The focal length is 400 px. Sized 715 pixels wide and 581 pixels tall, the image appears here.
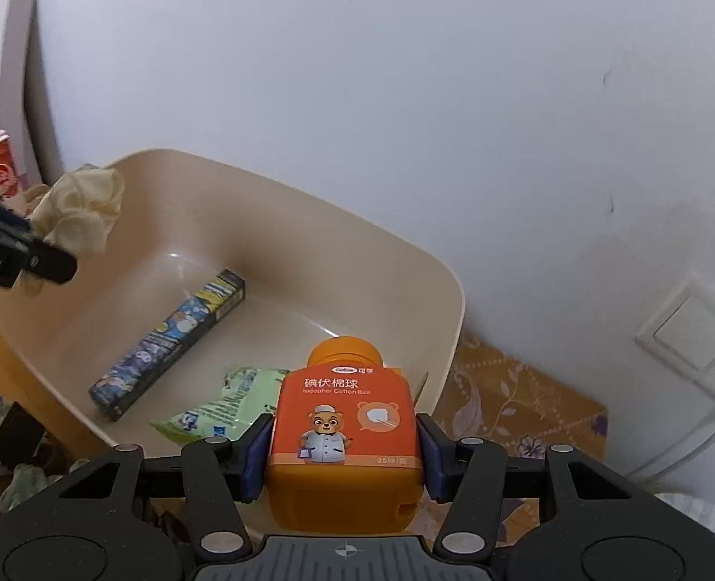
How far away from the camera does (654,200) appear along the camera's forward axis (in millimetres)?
239

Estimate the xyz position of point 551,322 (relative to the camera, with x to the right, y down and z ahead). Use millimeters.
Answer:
(179, 26, 347)

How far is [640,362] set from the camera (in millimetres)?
316

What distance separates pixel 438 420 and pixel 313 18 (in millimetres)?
350

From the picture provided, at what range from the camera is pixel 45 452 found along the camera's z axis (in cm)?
21.0

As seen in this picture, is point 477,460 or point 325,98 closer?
point 477,460

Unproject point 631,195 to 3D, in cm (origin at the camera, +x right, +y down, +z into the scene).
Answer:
(20.1, -7.6, 24.7)

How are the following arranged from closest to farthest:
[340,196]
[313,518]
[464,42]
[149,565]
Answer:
[149,565] → [313,518] → [464,42] → [340,196]

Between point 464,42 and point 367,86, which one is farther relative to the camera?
point 367,86

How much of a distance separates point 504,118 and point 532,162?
38mm

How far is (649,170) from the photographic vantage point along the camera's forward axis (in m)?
0.229

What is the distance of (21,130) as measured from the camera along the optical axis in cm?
43.5

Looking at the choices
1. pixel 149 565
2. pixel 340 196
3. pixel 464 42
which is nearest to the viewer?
pixel 149 565

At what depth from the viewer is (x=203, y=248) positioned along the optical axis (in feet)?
1.197

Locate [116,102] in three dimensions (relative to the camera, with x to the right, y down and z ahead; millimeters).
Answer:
(-304, -253, 421)

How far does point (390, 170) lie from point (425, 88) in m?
0.081

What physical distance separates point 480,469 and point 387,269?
0.734 ft

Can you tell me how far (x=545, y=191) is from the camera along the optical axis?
28.4cm

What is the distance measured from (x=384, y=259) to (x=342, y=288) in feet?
0.160

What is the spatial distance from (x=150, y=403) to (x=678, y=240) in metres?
0.426

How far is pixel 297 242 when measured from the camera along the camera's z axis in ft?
1.059

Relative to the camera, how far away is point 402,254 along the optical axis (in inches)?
11.14

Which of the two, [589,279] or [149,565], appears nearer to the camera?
[149,565]
